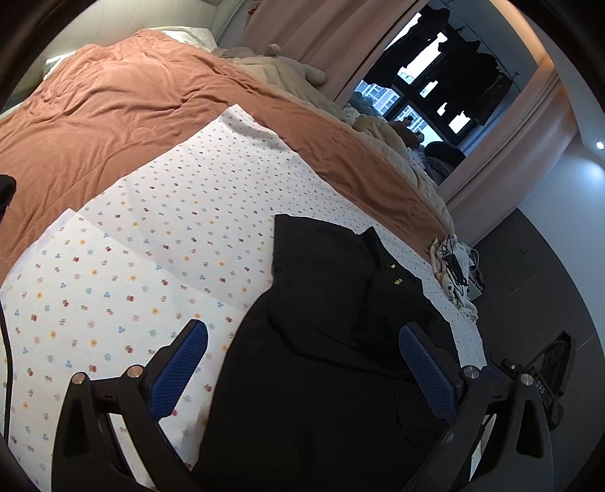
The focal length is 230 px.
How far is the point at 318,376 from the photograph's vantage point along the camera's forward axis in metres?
0.246

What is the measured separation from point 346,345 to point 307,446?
6.03 inches

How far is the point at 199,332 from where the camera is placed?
0.100 m

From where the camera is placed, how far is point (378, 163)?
0.684m

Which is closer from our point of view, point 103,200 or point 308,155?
point 103,200

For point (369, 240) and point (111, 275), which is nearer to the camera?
point (111, 275)

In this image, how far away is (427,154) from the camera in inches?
68.64

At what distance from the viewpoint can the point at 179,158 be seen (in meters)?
0.363

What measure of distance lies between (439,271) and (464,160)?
1.036 m

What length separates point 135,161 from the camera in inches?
11.65

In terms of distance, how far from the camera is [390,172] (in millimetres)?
701

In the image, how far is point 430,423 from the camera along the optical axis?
0.880ft

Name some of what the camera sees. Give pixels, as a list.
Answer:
- rust-orange quilt (113, 106)

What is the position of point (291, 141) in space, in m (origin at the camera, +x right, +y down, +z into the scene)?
(-0.023, -0.310, 0.573)

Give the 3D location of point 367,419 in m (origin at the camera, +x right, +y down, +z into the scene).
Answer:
(0.086, 0.207, 0.234)

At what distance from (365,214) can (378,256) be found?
22.7 centimetres

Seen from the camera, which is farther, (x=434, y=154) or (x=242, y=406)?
(x=434, y=154)

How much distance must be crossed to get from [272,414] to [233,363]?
2.47 inches
